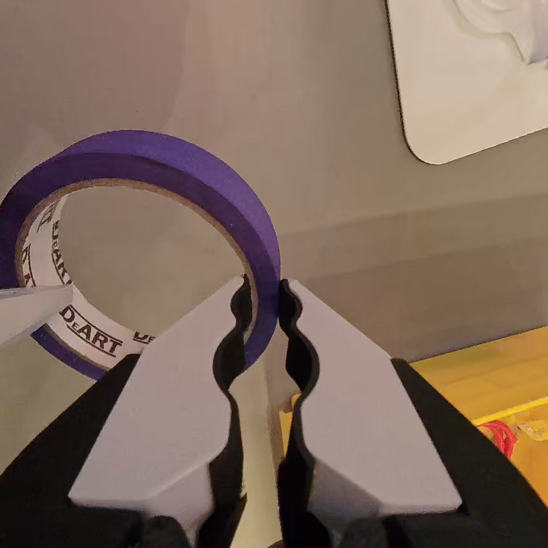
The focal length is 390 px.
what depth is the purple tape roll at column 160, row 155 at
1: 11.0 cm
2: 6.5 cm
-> 1
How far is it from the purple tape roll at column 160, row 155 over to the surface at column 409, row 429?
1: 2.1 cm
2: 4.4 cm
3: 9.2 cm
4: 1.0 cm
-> 3
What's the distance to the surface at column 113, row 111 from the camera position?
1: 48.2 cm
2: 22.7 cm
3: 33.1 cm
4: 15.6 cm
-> 2
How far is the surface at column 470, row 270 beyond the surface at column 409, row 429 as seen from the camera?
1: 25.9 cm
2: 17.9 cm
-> 1
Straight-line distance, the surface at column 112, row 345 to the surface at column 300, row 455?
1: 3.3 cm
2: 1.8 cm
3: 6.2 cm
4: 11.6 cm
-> 4
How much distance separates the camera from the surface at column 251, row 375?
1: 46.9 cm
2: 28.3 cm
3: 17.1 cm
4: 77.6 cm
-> 2
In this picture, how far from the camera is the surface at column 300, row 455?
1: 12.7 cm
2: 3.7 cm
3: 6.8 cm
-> 3
